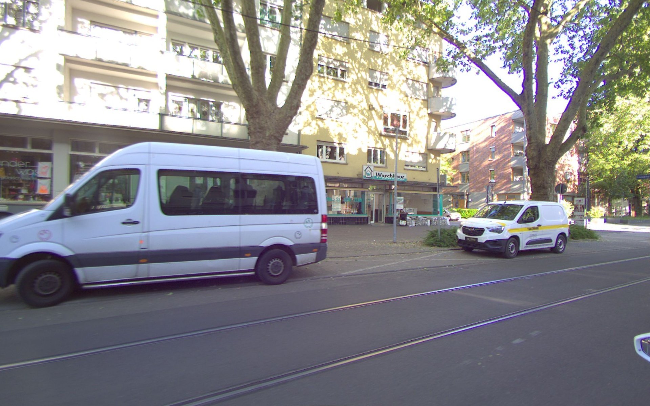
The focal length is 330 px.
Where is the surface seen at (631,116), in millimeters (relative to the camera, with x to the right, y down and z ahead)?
(23232, -6490, 25431)

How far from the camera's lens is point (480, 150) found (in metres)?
47.7

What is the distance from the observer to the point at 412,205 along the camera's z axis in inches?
1057

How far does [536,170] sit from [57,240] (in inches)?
681

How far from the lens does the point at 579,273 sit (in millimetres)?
7629

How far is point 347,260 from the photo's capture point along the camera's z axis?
8.96 meters

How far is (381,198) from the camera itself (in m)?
25.3

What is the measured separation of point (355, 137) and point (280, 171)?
17.6 meters

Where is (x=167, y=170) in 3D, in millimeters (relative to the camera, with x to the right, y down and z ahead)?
(-2775, -592, 5785)

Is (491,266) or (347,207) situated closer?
(491,266)

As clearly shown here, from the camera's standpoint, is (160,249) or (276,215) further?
(276,215)

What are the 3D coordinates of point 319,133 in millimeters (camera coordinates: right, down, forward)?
(-570, -4589, 22152)

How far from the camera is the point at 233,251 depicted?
20.2ft

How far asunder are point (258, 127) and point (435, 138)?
19792mm

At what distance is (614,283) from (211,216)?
799 centimetres

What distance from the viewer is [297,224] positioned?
683 centimetres

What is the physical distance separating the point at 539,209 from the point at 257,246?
9.98 meters

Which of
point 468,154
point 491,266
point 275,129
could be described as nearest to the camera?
point 491,266

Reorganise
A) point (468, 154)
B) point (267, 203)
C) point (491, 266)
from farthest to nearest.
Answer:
point (468, 154), point (491, 266), point (267, 203)

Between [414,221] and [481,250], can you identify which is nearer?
[481,250]

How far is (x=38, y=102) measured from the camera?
15.3m

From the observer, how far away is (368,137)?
24027mm

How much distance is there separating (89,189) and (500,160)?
48.3 m
